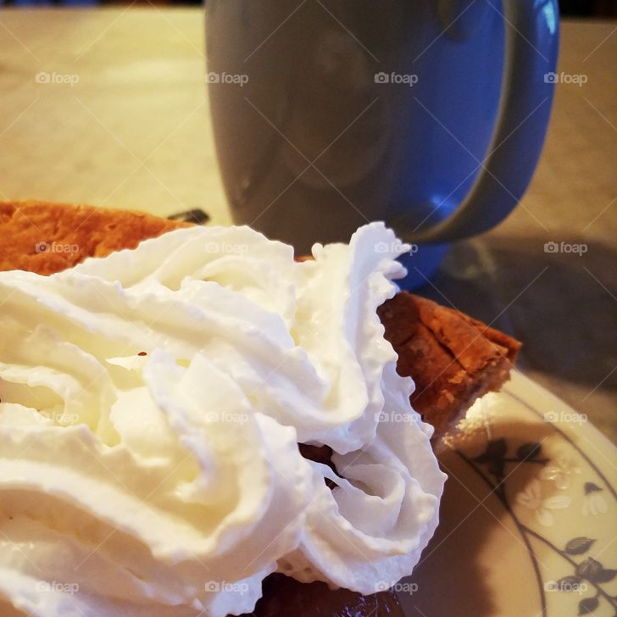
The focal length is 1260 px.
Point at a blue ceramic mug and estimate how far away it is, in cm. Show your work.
Location: (377, 69)
Opposite edges: (205, 3), (547, 124)
Size in the image = √((547 - 205)² + (124 - 3)²) = 363 px
True size ≈ 9.0 cm
Distance = focal length · true size / size in the image = 1260 · 9.0 / 363 = 31.2 cm
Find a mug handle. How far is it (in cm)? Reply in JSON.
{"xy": [515, 87], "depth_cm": 29.0}
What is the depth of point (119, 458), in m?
0.23
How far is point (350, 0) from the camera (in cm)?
30.6
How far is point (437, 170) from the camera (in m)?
0.33
